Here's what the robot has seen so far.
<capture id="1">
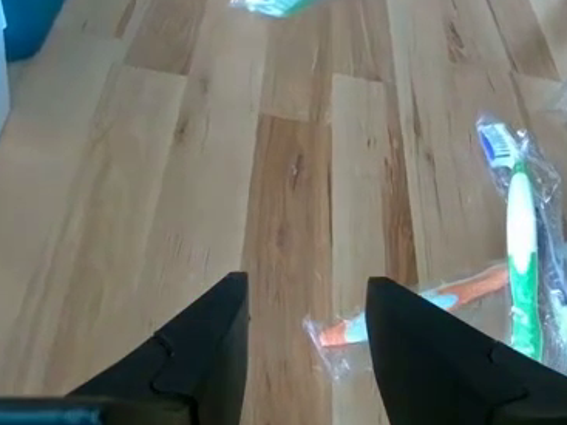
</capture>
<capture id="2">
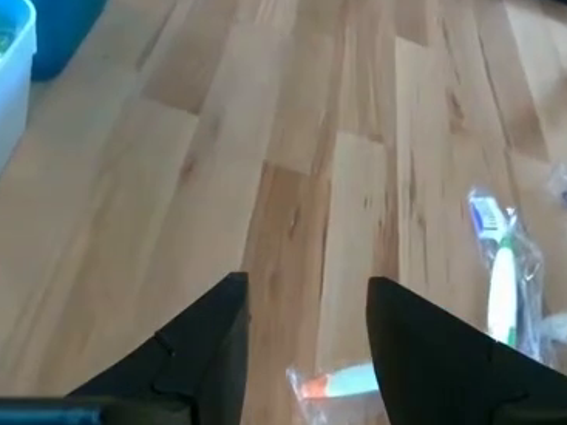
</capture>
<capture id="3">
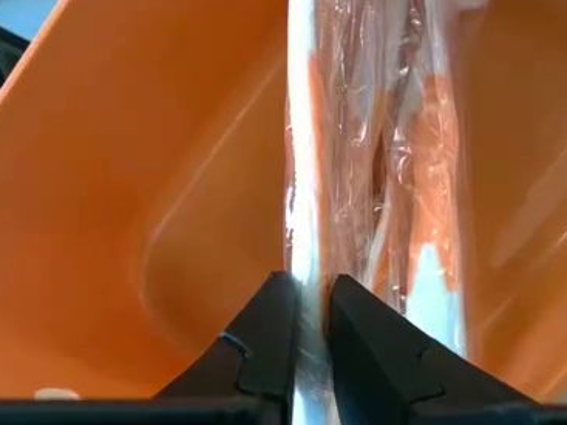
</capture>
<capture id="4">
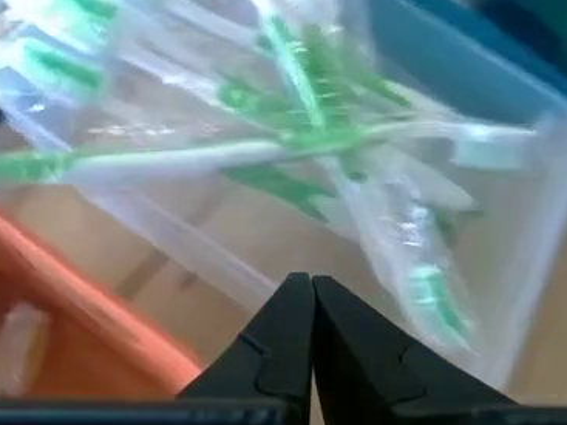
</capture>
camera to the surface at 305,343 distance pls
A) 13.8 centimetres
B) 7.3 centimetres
B) 7.3 centimetres
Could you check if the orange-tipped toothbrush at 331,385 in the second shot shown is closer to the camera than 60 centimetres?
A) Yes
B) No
A) Yes
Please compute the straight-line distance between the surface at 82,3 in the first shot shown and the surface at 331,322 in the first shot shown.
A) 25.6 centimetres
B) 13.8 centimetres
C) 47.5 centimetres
A) 25.6 centimetres
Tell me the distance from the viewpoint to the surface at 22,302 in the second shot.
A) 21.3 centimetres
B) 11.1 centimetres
A) 21.3 centimetres
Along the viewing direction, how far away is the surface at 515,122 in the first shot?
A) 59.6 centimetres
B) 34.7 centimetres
B) 34.7 centimetres
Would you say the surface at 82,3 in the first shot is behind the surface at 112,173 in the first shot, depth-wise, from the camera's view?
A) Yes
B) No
A) Yes
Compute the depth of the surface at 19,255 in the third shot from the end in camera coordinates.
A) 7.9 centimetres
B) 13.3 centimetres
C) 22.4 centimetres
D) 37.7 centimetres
C) 22.4 centimetres
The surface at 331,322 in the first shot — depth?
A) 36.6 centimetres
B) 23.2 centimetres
B) 23.2 centimetres
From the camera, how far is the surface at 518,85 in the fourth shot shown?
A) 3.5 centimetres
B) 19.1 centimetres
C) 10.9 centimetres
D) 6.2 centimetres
B) 19.1 centimetres
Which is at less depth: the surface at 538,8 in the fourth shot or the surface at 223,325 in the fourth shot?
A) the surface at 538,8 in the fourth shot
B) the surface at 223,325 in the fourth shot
B) the surface at 223,325 in the fourth shot
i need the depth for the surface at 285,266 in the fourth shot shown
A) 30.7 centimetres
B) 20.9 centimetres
B) 20.9 centimetres
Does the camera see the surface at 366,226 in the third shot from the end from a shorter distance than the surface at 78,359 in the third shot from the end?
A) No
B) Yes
A) No
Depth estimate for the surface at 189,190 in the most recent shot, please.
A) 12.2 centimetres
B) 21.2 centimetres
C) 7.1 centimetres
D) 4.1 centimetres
B) 21.2 centimetres
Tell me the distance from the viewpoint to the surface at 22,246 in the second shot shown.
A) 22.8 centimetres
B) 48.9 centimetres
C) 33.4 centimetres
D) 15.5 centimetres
A) 22.8 centimetres
